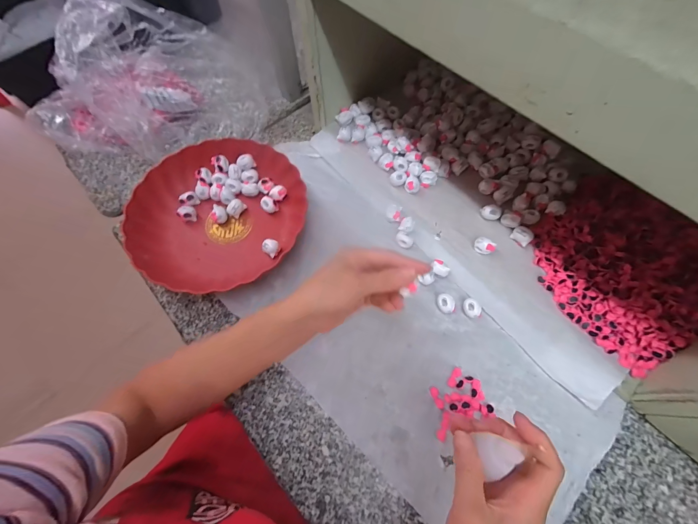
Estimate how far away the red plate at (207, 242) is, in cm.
44.4
